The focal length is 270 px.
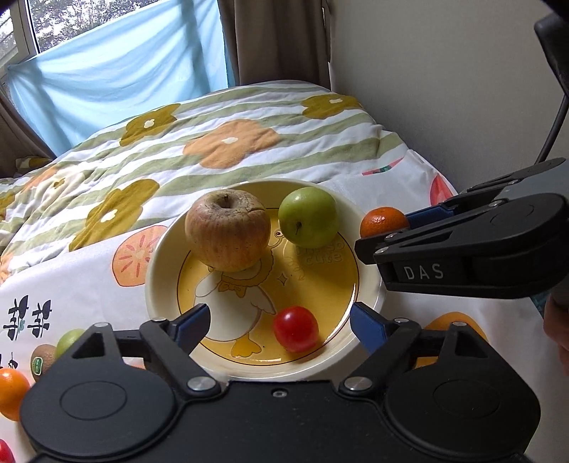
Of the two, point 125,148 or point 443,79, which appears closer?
point 443,79

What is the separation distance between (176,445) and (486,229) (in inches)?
4.08

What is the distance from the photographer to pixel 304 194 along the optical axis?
22.3 cm

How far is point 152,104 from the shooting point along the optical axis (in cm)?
121.4

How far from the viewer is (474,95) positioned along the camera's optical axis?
19.41 inches

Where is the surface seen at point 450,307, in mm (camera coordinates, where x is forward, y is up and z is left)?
(200, -55, -154)

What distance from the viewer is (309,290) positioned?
221mm

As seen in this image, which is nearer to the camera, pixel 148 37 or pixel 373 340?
pixel 373 340

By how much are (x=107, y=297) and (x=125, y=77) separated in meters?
1.42

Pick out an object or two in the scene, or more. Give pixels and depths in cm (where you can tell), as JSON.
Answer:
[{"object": "green fruit", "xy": [308, 217], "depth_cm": 21.7}, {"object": "wrinkled apple", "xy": [228, 235], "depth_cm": 19.2}, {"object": "kiwi", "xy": [43, 360]}, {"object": "small red tomato", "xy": [295, 328], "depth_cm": 17.6}, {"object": "orange mandarin", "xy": [382, 223], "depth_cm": 17.3}, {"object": "yellow duck-print plate", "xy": [153, 281], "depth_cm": 20.6}]

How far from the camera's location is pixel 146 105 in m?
1.21

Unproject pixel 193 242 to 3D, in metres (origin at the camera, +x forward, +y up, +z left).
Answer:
(0.204, 0.004, 0.069)

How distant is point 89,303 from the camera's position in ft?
0.77

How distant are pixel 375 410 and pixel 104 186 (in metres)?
0.93

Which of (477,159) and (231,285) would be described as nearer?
(231,285)

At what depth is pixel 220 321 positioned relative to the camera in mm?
210

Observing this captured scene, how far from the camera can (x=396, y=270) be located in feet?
0.34

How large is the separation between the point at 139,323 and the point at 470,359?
249 mm
